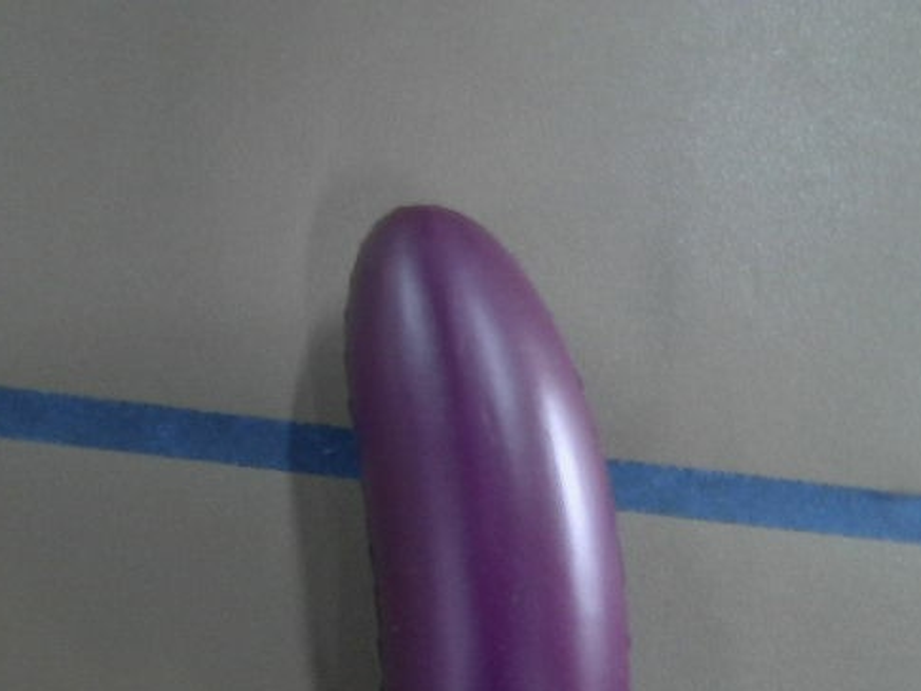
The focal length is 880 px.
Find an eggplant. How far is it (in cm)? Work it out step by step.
Position in the image: (485, 485)
Edge pixels: (374, 569), (618, 549)
Span in pixels = sqrt((618 - 374)^2 + (569 - 549)^2) = 245 px
Actual span: about 4.1 cm
Depth = focal length * actual span / span in pixels = 880 * 4.1 / 245 = 14.7 cm
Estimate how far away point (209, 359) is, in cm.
17.8
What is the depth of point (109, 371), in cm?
17.6
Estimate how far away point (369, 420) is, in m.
0.15
